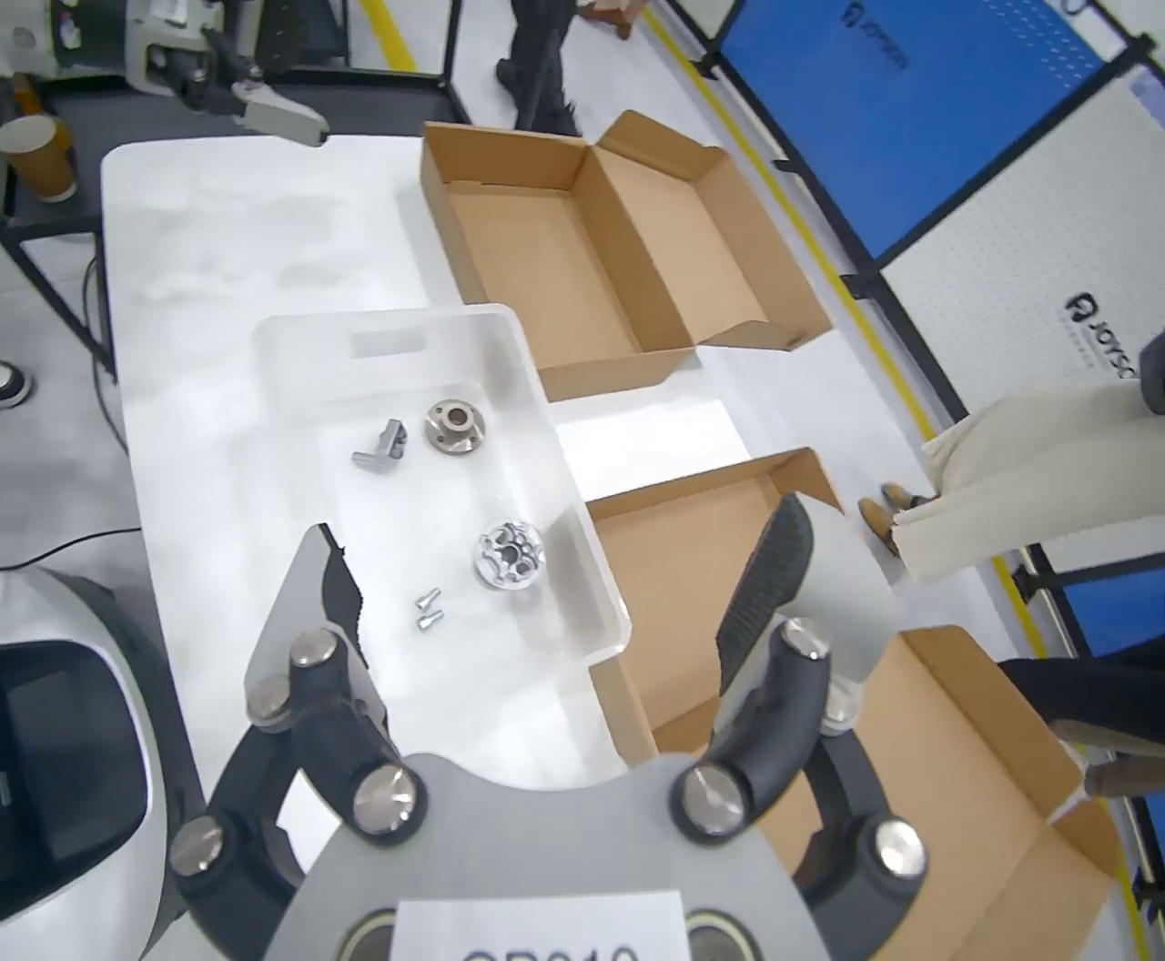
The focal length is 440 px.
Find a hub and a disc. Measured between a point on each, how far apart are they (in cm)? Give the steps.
Hub: pixel (452, 423), depth ≈ 41.3 cm
Disc: pixel (507, 554), depth ≈ 39.8 cm
Offset across the image ≈ 13.2 cm
Depth offset = 41.3 - 39.8 = 1.5 cm
Total distance = √(offset across the image² + depth offset²) = √(13.2² + 1.5²) = 13.3 cm
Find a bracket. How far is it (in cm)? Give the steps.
Position in the image: (392, 439)
Opposite edges: (364, 468), (405, 431)
Apparent size = √((405 - 364)² + (468 - 431)²) = 55 px
Actual size ≈ 4.8 cm
Distance from the camera = focal length · actual size / apparent size = 440 · 4.8 / 55 = 38.4 cm
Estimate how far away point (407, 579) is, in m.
0.365
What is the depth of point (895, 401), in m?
1.778
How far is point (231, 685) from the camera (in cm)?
29.7
